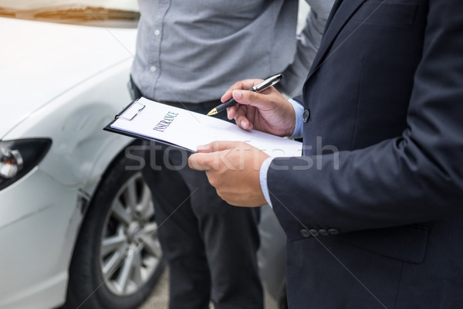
Measured end to end, the black pen at <254, 89> is approximately 13.4cm.
Straight-line distance, the black pen at <254, 89> to the clipboard at <191, 130>: 12.5cm.
From the lens, the clipboard at <191, 130> is about 96.7cm away.
